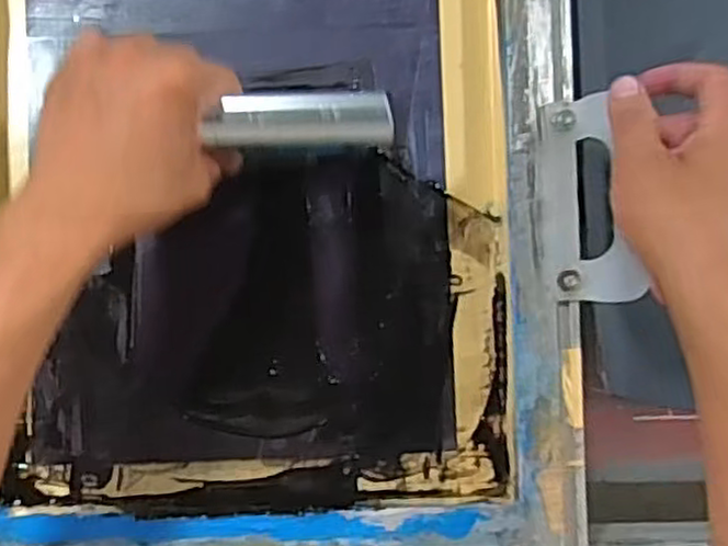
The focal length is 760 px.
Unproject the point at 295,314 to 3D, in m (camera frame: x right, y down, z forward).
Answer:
(-0.048, 0.026, 0.490)

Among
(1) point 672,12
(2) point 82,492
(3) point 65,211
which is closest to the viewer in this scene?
(3) point 65,211

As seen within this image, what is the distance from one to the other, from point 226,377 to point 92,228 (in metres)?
0.192

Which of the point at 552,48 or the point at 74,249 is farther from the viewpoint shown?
the point at 552,48

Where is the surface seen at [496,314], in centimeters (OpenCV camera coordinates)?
(7.8, 2.5, 51.3)

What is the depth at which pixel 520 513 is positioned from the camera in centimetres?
49.0

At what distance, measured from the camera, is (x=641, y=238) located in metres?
0.414

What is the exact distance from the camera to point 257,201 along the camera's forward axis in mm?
478

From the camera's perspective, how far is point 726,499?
379 millimetres

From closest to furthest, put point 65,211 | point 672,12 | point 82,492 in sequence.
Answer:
point 65,211, point 82,492, point 672,12

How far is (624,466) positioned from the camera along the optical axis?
1.742 feet

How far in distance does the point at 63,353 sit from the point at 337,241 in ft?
0.625

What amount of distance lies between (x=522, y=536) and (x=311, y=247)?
21.5 centimetres

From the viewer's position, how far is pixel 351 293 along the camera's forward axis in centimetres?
49.6

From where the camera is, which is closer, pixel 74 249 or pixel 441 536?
pixel 74 249

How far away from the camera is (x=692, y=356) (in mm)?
402

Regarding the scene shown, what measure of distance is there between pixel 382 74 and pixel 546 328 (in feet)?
0.615

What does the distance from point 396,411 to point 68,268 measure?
0.260m

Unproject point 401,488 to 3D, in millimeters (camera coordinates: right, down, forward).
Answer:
(19, 136, 503)

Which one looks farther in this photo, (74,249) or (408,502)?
(408,502)

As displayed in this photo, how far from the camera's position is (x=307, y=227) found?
48.8 cm

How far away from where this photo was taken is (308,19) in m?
0.488

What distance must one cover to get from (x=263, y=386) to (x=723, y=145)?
282 millimetres
